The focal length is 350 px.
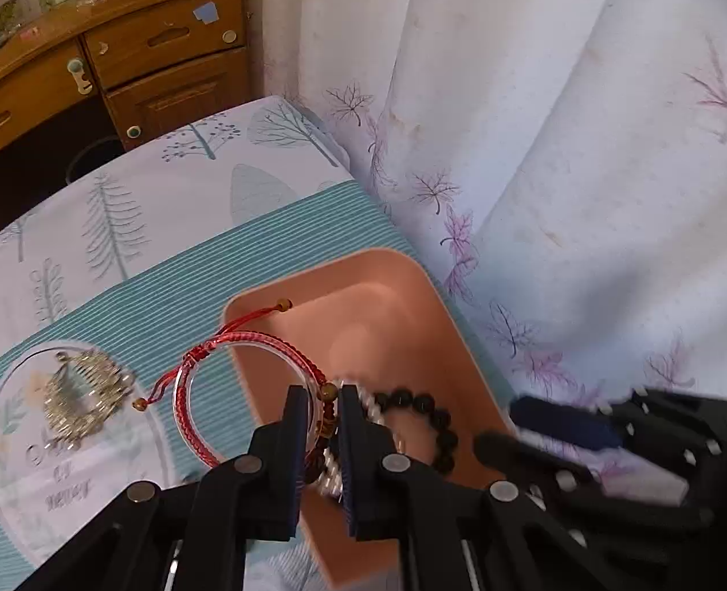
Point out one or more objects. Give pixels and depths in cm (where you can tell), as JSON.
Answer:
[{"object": "pink tray", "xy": [390, 306], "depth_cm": 25.9}, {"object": "red braided cord bracelet", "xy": [242, 380]}, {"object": "leaf-print curtain", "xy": [562, 140], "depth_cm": 22.1}, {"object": "teal mat", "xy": [276, 237], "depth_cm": 27.1}, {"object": "wooden desk", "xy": [104, 71], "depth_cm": 45.6}, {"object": "gold hair comb", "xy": [87, 398], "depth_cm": 18.5}]

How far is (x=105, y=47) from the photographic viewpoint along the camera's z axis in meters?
0.413

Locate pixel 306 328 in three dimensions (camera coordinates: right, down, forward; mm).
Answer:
(-39, 22, 240)

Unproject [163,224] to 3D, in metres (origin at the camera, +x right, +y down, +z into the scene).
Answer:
(-0.168, -0.062, 0.260)

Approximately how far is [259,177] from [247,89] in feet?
1.999

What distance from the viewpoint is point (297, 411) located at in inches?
4.04

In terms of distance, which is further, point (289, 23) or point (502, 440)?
point (289, 23)

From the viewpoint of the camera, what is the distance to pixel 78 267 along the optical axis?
229 mm

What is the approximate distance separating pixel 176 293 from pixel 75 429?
0.130 m

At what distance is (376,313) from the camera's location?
0.254 metres

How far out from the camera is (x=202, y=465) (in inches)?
7.51

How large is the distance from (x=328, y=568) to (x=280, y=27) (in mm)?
736

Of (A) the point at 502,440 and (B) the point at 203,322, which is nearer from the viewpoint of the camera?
(A) the point at 502,440

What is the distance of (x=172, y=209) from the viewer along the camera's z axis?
0.877 feet

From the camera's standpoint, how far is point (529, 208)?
276mm

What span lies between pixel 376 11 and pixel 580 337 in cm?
43.9

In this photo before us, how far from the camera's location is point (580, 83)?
184 mm

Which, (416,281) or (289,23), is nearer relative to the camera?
(416,281)
